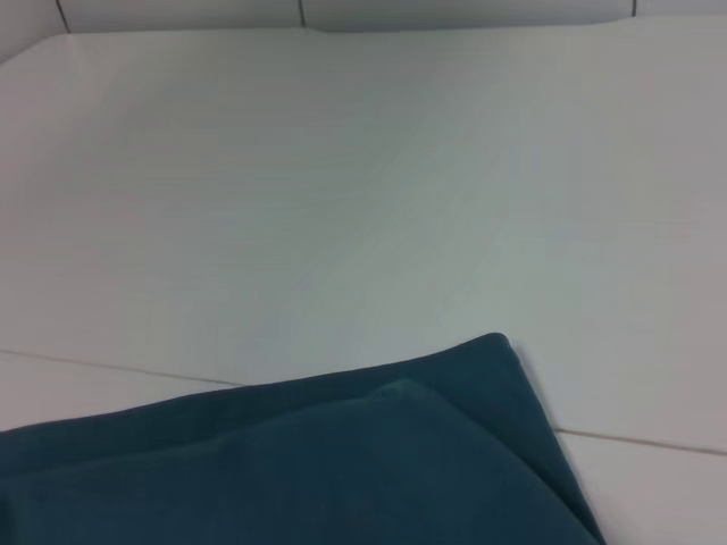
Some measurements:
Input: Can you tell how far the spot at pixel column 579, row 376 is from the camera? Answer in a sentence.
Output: The spot at pixel column 579, row 376 sits 0.360 m from the camera.
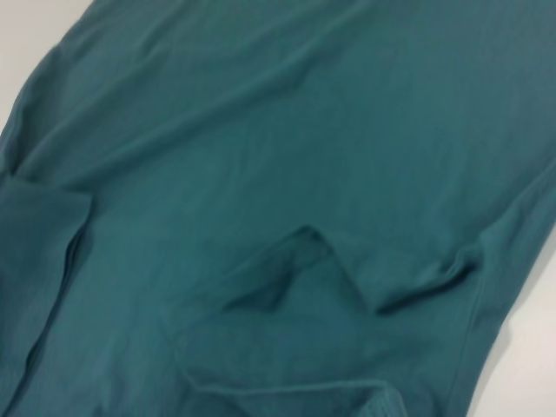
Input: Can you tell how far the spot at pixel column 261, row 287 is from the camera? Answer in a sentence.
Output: The spot at pixel column 261, row 287 sits 0.327 m from the camera.
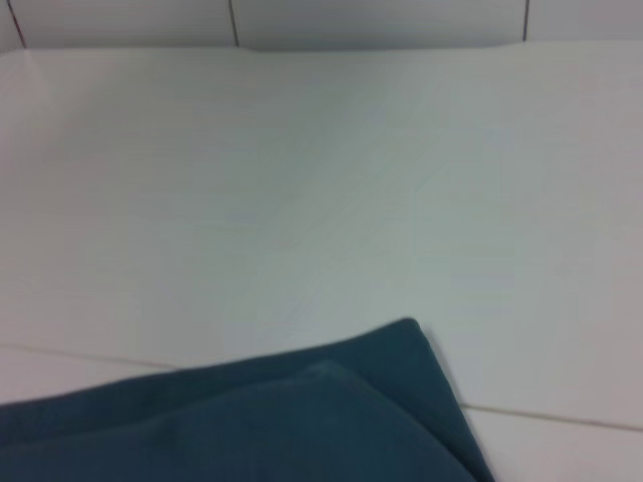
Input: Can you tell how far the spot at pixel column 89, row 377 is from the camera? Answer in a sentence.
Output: The spot at pixel column 89, row 377 sits 0.374 m from the camera.
